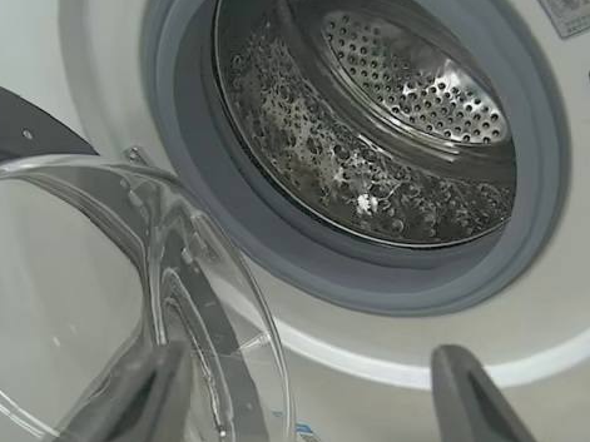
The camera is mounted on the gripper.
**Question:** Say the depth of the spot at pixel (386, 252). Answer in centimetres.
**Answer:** It's roughly 56.1 centimetres from the lens.

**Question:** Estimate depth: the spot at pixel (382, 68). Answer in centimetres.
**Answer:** I'd say 77.5 centimetres.

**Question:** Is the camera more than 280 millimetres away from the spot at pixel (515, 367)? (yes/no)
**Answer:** Yes

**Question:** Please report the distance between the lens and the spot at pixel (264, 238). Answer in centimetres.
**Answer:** The spot at pixel (264, 238) sits about 55.1 centimetres away.

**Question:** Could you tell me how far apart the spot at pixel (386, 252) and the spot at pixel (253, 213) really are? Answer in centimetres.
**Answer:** 12.5 centimetres

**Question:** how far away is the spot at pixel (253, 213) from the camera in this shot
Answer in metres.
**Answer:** Roughly 0.559 metres.

